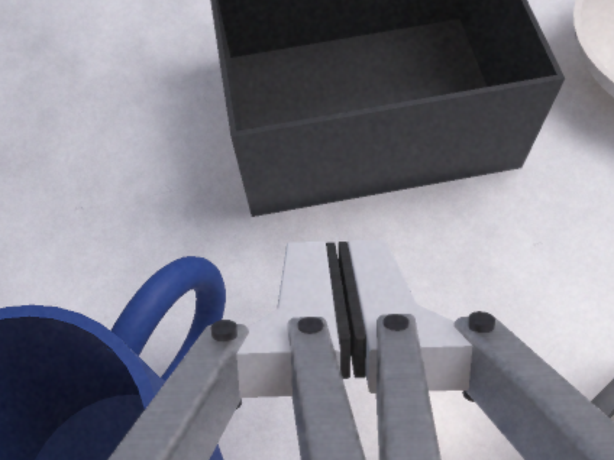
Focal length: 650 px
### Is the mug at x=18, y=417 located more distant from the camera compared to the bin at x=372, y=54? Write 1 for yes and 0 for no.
0

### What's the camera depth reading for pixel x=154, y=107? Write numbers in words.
thirty-one centimetres

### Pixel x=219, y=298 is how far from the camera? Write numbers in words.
twenty-one centimetres

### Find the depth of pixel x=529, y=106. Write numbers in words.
twenty-four centimetres

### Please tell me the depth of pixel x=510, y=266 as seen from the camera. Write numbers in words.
twenty-six centimetres

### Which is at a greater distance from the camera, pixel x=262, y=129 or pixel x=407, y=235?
pixel x=407, y=235

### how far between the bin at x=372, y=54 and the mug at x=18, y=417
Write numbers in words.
twenty-two centimetres

